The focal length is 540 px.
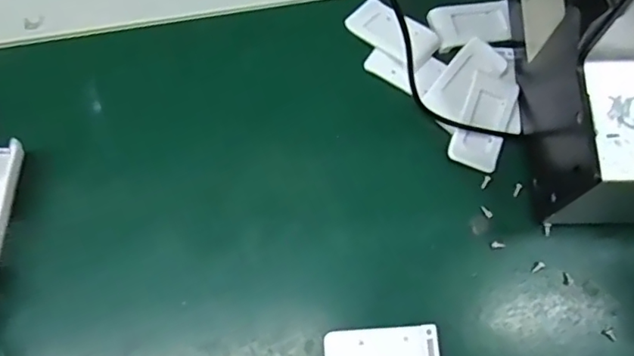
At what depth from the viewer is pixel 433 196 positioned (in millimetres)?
298

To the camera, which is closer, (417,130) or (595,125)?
(595,125)

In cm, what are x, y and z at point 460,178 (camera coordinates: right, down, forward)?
(8.0, 0.0, 29.6)

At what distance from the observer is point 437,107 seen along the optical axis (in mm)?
299

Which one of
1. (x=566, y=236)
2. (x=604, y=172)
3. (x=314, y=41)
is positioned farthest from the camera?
(x=314, y=41)

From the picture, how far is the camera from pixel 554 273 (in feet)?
0.918

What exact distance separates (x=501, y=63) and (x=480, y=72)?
0.018 m

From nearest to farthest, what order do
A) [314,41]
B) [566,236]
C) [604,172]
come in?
[604,172]
[566,236]
[314,41]

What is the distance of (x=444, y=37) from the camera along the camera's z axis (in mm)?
321

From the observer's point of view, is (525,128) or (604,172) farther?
(525,128)

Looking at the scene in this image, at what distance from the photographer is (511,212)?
29.0 centimetres

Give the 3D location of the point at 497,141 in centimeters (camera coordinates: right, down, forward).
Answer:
(10.2, -2.0, 29.8)

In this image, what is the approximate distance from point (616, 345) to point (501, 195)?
0.094 meters

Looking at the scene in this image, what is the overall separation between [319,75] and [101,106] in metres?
0.131

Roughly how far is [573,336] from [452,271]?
0.068 meters

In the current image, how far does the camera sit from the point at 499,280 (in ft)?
0.939

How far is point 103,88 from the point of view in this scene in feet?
1.072

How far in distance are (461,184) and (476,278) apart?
0.052m

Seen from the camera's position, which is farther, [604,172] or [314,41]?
[314,41]

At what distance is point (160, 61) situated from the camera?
1.102ft

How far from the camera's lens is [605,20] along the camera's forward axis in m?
0.202

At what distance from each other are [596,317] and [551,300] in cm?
2.3

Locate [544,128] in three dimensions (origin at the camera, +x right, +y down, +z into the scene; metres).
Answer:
(0.126, -0.027, 0.291)
